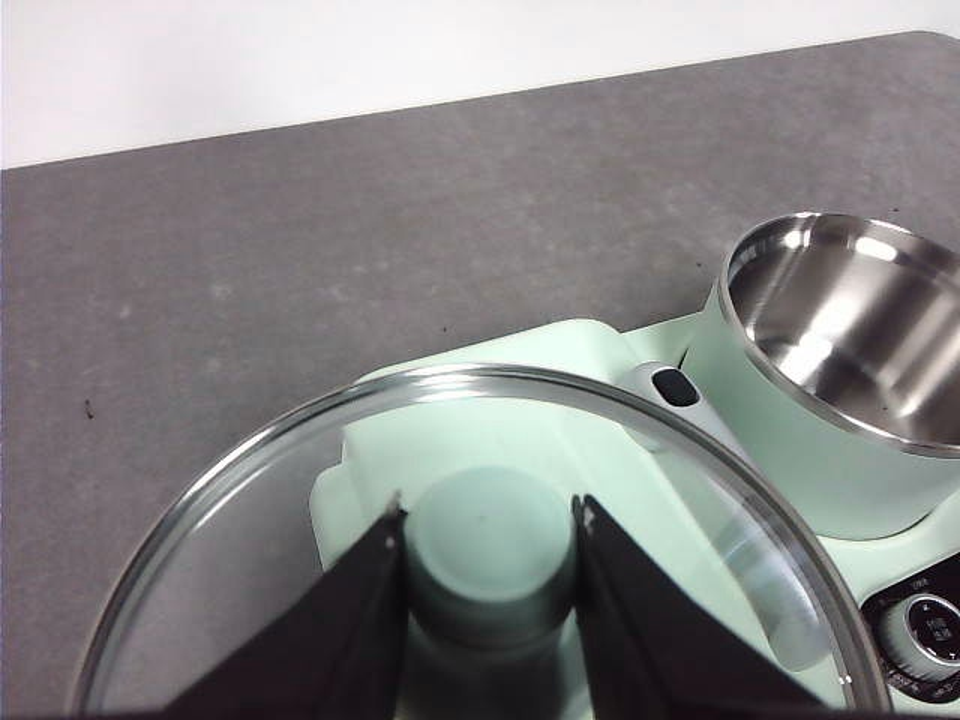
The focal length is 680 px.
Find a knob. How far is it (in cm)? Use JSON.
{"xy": [921, 626], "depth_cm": 30.8}
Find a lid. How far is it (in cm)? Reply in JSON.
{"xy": [485, 450], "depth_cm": 19.6}
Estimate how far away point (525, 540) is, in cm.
11.1
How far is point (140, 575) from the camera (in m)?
0.15
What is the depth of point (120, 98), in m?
0.57
